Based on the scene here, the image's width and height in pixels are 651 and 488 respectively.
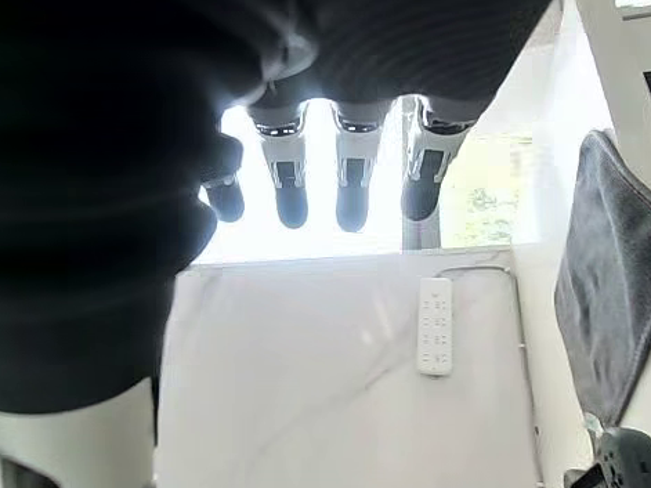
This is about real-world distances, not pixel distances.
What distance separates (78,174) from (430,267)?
3.266ft

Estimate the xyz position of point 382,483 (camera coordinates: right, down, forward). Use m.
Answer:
(0.107, 0.454, 0.790)

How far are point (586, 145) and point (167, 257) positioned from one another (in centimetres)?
53.7

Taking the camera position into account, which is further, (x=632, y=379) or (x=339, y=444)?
(x=339, y=444)

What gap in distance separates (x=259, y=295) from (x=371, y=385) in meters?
0.356

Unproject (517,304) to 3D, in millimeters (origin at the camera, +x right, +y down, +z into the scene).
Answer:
(397, 128, 899)

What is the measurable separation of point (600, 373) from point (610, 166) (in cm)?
20.8

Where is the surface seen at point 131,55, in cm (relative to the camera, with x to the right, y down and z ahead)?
(-2.1, -2.1, 4.9)

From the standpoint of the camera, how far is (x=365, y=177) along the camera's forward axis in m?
0.162

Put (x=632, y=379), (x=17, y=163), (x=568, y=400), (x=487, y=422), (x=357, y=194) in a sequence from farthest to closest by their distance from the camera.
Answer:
(x=487, y=422)
(x=568, y=400)
(x=632, y=379)
(x=357, y=194)
(x=17, y=163)

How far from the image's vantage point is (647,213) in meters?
0.368

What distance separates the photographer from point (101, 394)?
59mm

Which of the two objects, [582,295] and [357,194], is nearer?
[357,194]

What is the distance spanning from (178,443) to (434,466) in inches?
20.96

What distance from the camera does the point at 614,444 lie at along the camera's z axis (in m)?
0.342

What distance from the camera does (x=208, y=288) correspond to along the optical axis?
109.7 centimetres

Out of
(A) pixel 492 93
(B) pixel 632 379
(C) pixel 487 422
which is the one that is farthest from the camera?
(C) pixel 487 422

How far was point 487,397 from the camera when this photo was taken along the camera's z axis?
32.37 inches

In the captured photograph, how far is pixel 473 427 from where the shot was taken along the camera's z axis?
801mm

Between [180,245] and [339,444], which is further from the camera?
[339,444]

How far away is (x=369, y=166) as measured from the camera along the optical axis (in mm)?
157

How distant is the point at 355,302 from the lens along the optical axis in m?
1.003

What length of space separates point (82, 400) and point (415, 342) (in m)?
0.910
